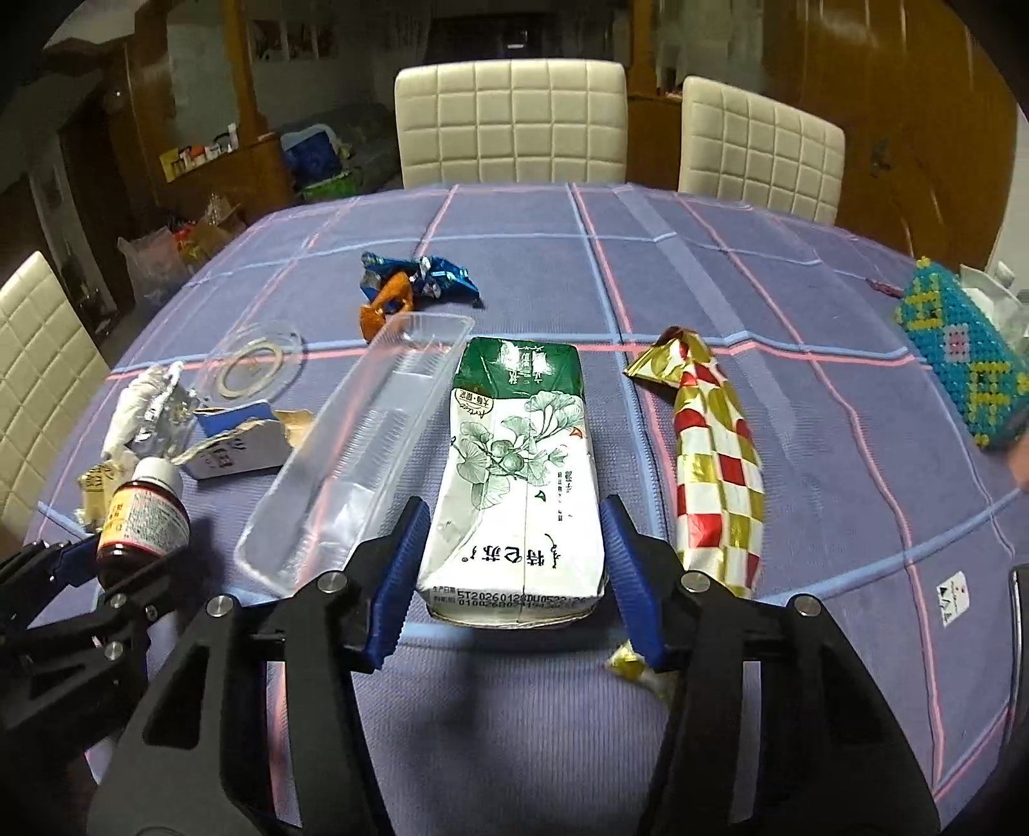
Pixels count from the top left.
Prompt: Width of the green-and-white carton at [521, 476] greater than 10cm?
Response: nope

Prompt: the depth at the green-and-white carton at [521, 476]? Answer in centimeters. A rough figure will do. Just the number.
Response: 12

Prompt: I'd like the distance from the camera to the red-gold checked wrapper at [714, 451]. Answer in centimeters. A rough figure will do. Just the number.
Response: 13

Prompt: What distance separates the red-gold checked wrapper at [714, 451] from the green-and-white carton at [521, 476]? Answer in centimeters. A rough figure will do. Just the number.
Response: 7

